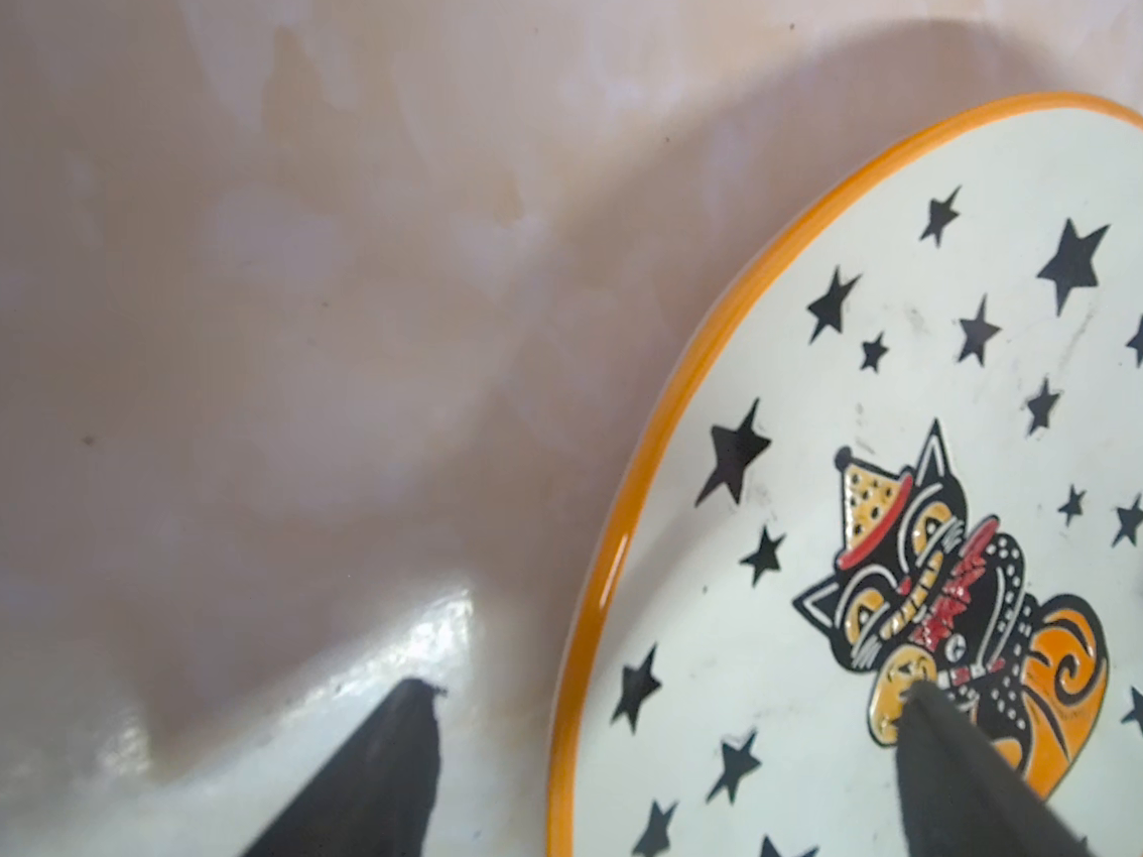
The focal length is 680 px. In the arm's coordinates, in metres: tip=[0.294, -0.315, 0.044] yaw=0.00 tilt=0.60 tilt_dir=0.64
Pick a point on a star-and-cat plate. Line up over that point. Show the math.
Star-and-cat plate: pixel (938, 474)
Where the gripper would land: (599, 654)
Gap right in the picture ≈ 0.085 m
Gap up in the picture ≈ 0.014 m
Picture right, in the arm's axes = (cos(yaw), sin(yaw)) = (cos(0.00), sin(0.00)) = (1.000, 0.000)
Picture up, in the arm's axes = (-sin(yaw), cos(yaw)) = (0.000, 1.000)
Move = gap right * picture right + gap up * picture up = 0.085 * (1.000, 0.000) + 0.014 * (0.000, 1.000) = (0.085, 0.014) m
Target = tip + move = (0.294, -0.315) + (0.085, 0.014) = (0.379, -0.301) m
Distance to move = sqrt(0.085^2 + 0.014^2) = 0.086 m
Lined up before moving (within 0.02 m)? 0.086 >= 0.02, so no
